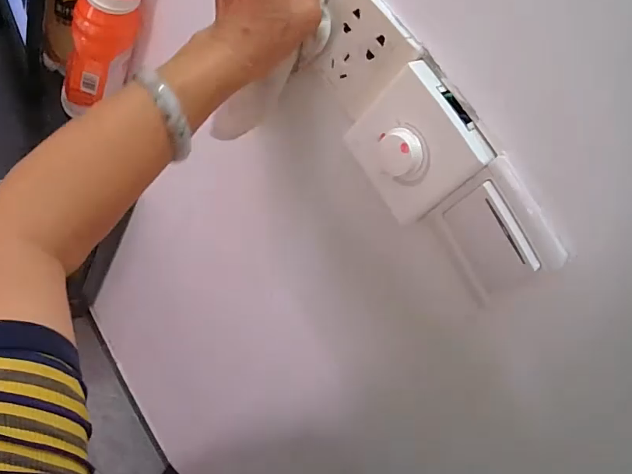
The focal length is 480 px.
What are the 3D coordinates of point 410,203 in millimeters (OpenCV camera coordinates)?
(70, -23, 347)

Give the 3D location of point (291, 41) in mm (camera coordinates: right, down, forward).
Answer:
(-14, -135, 316)

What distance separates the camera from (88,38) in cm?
52.7

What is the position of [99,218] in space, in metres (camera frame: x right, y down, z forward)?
(-0.128, -0.009, 0.265)

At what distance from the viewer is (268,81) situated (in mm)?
385

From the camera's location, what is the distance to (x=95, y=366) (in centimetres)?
123.2

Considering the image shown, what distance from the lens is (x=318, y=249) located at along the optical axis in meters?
0.461

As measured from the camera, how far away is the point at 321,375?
0.536 m

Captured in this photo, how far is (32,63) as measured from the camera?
537mm

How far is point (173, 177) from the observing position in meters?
0.642

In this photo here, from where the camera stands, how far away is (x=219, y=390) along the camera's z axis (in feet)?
2.433

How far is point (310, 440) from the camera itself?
0.602m
